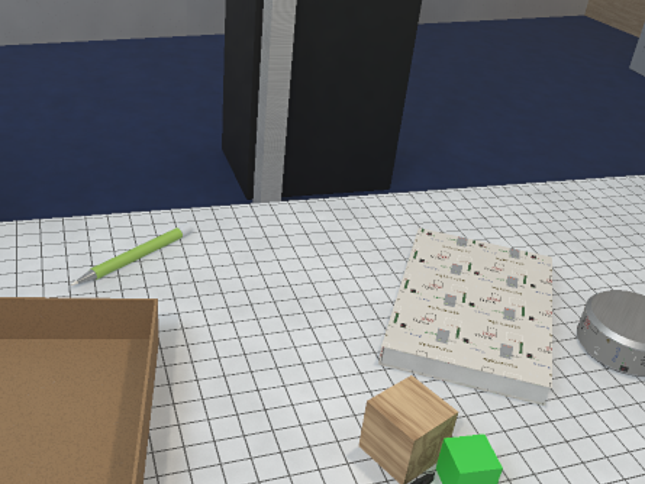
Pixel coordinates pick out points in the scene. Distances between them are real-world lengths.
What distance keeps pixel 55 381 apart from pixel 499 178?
1937 millimetres

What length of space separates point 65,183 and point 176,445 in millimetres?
1637

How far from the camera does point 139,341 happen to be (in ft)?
1.917

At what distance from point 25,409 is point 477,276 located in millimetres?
399

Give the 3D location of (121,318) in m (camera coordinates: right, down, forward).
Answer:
(-0.156, 0.059, 0.573)

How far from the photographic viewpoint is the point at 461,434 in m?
0.536

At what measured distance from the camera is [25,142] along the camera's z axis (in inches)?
85.68

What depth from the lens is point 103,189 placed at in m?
1.994

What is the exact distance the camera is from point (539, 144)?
2569 mm

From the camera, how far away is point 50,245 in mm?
690

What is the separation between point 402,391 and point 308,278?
0.206 m

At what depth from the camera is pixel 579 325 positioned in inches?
25.39

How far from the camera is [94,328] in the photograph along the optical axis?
57.5 centimetres

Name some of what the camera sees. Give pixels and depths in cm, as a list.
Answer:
- block (468,468): 46.9 cm
- book (474,316): 62.8 cm
- marker (135,254): 67.6 cm

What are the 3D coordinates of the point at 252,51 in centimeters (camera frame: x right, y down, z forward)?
(-16.8, -46.2, 180.6)
